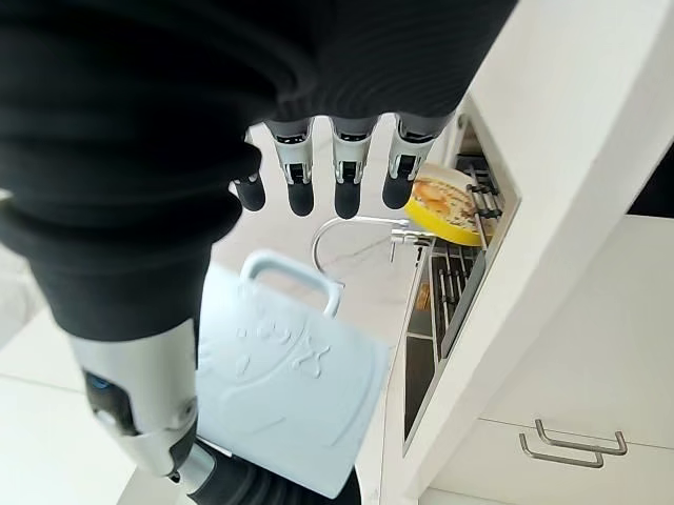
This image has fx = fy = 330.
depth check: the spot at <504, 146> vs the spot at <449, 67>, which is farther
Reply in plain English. I think the spot at <504, 146>.
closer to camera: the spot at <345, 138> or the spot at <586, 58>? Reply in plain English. The closer one is the spot at <345, 138>.
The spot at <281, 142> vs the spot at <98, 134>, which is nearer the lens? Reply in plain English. I'd say the spot at <98, 134>.
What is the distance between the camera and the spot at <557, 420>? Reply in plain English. Its depth is about 52.4 cm.
